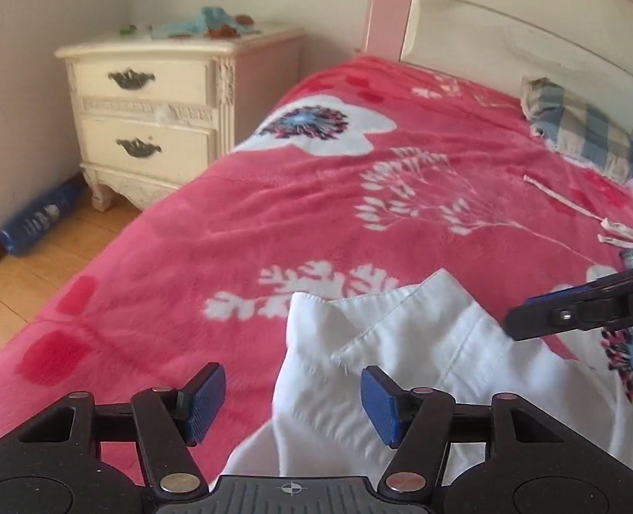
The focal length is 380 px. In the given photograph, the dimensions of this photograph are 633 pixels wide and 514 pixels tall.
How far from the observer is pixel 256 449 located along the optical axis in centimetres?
16.4

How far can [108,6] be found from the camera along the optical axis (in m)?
0.931

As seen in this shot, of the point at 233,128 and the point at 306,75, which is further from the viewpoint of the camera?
the point at 306,75

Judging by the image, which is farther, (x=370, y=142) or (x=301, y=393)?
(x=370, y=142)

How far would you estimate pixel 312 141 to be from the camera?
45.3 cm

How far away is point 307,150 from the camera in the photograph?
432mm

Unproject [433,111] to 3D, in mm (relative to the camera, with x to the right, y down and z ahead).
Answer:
(198, -246, 588)

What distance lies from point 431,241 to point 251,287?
0.169m

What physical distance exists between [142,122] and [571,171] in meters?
0.902

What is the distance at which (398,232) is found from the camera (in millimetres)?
333

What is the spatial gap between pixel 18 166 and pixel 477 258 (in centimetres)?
117.8

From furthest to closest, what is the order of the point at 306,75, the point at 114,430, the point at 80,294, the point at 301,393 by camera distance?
the point at 306,75 > the point at 80,294 > the point at 301,393 > the point at 114,430

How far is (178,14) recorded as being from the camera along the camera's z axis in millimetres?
1004

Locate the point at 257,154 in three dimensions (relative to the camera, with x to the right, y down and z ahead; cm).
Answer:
(-6.5, -11.6, 41.5)

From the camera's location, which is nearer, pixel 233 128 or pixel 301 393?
pixel 301 393

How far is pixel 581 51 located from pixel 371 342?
89.0 cm

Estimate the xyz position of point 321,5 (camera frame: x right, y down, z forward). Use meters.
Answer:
(0.025, -0.692, 0.882)

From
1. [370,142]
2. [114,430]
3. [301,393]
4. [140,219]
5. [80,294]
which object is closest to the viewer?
[114,430]

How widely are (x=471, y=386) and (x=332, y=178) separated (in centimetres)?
25.0

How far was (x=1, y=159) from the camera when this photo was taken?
0.784m

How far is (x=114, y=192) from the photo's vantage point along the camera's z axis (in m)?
1.064

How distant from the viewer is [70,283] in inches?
9.89

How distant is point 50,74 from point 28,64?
9.3 cm
